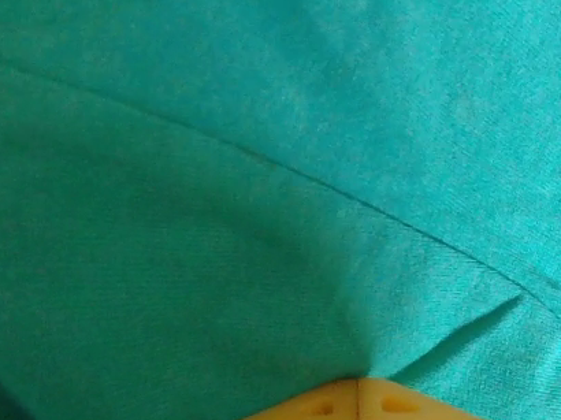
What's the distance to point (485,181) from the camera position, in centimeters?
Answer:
It's roughly 9.7 cm from the lens.
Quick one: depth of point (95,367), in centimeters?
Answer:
Its depth is about 8.2 cm.
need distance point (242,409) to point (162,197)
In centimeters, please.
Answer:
My estimate is 3.6 cm.
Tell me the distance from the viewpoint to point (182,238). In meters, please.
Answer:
The depth is 0.085 m.
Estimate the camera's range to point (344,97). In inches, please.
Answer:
3.5 in, roughly.
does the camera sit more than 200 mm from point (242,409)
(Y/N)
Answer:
N
